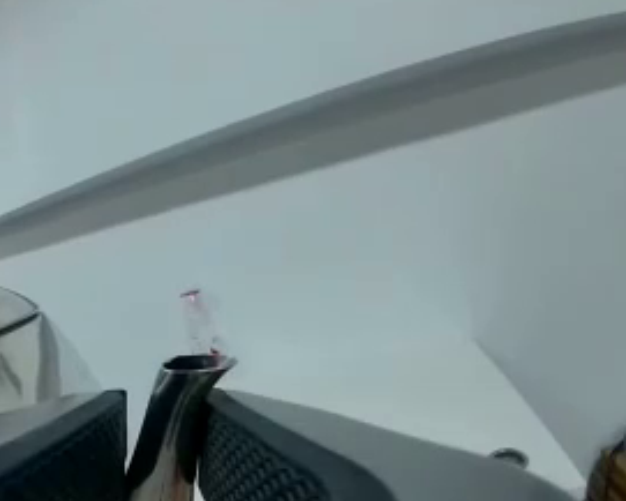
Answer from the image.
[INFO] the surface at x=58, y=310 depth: 44.3 inches
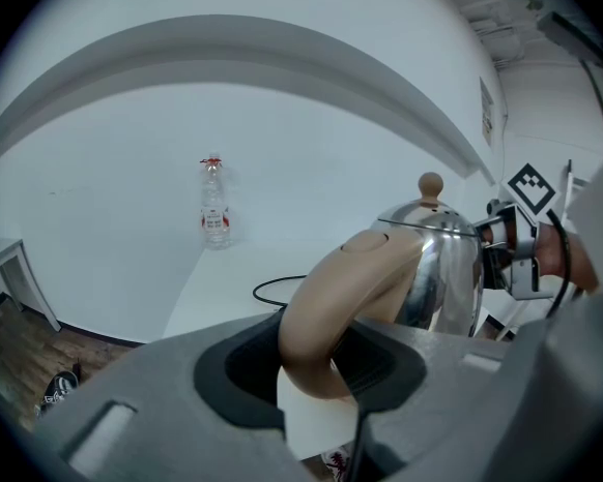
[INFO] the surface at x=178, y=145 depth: 15.1 inches
